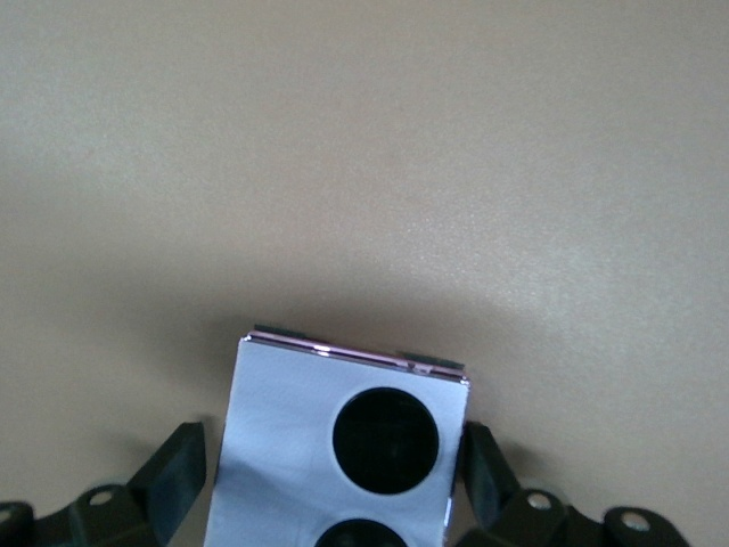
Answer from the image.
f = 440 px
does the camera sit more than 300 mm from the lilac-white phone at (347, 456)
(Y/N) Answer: N
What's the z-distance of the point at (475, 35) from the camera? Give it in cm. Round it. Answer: 15 cm
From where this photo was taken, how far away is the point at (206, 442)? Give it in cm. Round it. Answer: 16 cm
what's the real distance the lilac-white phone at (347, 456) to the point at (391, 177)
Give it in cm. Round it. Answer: 9 cm
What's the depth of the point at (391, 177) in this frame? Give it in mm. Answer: 154 mm
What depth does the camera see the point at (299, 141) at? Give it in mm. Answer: 158 mm
